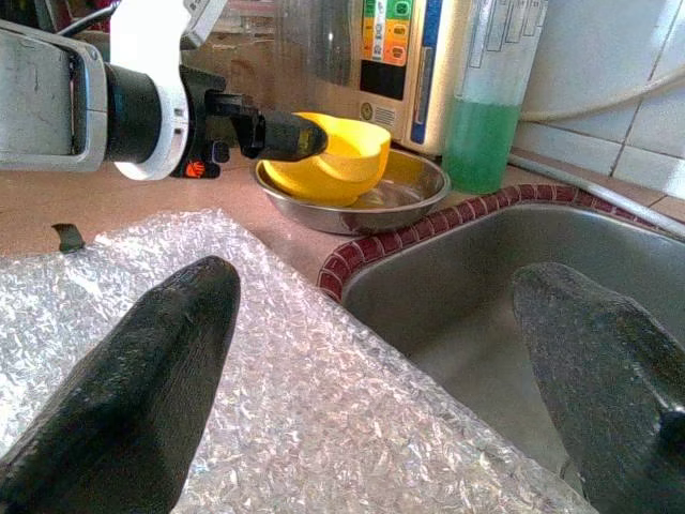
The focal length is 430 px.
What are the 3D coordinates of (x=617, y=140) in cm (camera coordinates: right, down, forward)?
(29.8, -11.9, 45.8)

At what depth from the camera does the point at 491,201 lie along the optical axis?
404mm

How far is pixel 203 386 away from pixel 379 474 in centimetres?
8.7

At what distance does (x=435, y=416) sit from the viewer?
0.522ft

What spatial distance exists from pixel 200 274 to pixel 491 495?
0.114 metres

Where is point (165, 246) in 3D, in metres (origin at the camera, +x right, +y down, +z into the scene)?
(-0.108, -0.002, 0.262)

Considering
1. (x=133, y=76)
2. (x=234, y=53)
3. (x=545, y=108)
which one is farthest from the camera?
(x=545, y=108)

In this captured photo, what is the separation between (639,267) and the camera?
388 millimetres

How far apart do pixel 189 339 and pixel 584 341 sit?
0.219 feet

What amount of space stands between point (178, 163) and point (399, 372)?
158mm

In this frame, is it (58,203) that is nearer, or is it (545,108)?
(58,203)

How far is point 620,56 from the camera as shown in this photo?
43.7 centimetres

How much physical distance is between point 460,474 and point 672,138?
445 millimetres

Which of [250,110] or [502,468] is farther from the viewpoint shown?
[250,110]

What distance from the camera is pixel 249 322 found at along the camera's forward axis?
204 mm

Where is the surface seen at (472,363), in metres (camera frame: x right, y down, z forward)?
(0.129, 0.111, 0.421)

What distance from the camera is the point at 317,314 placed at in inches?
8.34

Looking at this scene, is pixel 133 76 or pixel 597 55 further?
pixel 597 55

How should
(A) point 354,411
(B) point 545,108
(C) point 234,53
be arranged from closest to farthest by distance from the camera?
(A) point 354,411 → (C) point 234,53 → (B) point 545,108

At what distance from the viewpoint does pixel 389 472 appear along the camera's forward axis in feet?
0.458

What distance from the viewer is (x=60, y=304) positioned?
0.210 metres

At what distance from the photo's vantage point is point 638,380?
0.201 ft

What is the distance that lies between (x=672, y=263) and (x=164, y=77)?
420 mm
